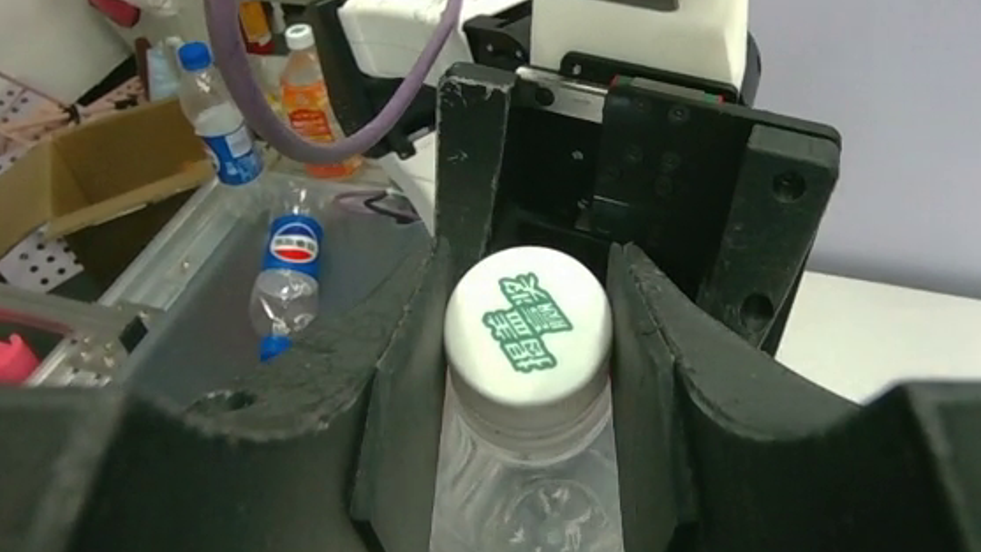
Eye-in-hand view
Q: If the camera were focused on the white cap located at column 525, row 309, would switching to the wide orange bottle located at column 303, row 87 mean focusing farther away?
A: yes
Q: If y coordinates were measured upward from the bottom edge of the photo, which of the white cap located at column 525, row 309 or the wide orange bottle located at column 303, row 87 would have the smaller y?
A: the white cap
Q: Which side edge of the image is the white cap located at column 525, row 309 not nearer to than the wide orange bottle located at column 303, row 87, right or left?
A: left
